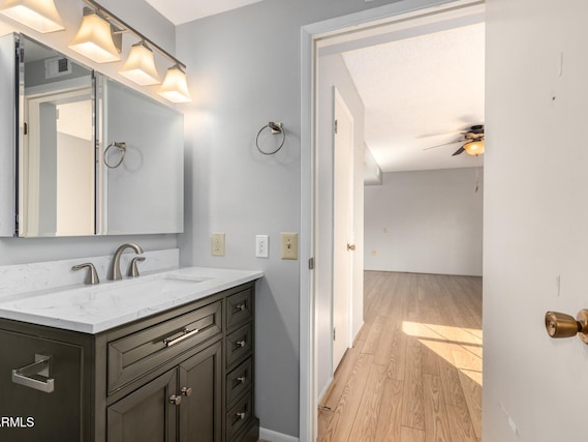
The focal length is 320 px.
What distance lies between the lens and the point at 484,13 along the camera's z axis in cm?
148

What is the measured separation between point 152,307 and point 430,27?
184 centimetres

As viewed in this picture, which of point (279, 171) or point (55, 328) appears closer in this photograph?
point (55, 328)

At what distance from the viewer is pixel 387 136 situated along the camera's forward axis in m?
4.38

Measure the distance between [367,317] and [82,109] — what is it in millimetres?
3502

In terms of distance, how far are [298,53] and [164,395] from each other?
1579 mm

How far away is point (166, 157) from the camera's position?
5.62 ft

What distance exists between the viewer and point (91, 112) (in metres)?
1.33

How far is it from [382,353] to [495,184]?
6.71ft

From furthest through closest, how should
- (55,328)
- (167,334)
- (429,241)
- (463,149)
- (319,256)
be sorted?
(429,241), (463,149), (319,256), (167,334), (55,328)

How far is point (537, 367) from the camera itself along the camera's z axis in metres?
0.81

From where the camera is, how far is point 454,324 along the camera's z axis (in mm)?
3594

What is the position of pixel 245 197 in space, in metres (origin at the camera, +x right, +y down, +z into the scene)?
(-0.26, -0.13, 1.67)

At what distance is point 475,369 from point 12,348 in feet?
9.23

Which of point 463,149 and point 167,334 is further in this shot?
point 463,149

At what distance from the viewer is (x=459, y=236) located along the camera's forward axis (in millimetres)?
6933

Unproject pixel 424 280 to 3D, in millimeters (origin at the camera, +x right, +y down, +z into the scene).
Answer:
(2646, 1197, 6429)

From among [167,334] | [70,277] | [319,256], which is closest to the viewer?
[167,334]

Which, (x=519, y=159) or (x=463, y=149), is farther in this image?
(x=463, y=149)

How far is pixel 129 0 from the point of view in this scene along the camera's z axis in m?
1.56

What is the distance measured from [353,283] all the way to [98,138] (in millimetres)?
2434

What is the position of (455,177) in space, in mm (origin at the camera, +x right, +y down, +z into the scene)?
(3516, -948, 6905)

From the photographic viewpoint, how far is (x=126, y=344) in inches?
36.3
